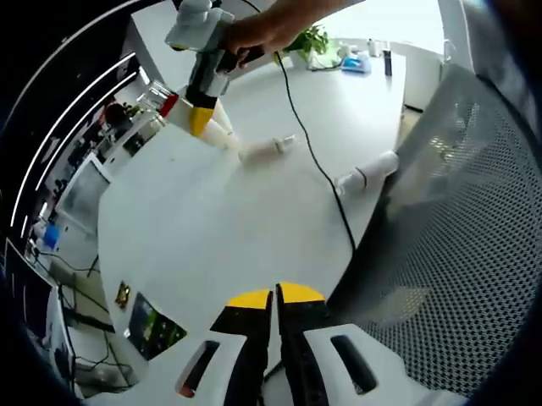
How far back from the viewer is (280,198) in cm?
28.9

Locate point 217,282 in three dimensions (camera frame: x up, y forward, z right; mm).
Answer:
(-113, 229, -81)

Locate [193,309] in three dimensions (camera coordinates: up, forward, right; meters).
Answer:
(-0.155, 0.210, -0.118)

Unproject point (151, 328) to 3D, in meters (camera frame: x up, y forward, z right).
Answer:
(-0.215, 0.195, -0.211)

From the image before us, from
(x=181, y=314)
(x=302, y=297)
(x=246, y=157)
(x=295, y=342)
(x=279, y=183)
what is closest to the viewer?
(x=295, y=342)

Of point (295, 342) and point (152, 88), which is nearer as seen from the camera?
point (295, 342)

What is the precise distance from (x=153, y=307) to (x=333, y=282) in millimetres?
296

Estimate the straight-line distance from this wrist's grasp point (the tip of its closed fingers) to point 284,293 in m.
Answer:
0.037

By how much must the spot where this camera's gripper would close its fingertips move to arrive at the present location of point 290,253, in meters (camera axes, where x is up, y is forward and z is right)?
(-0.015, 0.105, 0.024)

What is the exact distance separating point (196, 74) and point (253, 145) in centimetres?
19.0

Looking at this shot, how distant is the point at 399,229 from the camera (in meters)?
0.193

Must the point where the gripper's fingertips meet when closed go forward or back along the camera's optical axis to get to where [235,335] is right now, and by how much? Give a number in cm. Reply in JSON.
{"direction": "back", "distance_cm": 6.7}

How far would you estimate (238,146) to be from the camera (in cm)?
42.6

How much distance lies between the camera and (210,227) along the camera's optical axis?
0.293 meters

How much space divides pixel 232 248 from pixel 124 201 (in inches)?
21.18

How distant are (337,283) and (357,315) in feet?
0.158

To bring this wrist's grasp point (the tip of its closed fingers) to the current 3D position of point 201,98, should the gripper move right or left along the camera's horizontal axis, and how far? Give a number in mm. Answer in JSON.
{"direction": "left", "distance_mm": 92}

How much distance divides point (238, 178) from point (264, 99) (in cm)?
42.5

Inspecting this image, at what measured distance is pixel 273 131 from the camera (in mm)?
423

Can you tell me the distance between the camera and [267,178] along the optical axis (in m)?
0.326

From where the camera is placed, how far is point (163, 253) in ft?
0.947

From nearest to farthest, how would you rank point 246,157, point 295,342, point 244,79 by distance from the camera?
point 295,342
point 246,157
point 244,79

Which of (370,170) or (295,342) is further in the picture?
(370,170)

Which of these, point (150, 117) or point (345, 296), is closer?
point (345, 296)

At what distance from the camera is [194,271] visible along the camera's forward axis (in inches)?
9.79

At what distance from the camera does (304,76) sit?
69.6cm

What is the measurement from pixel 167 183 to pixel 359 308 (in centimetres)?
50.9
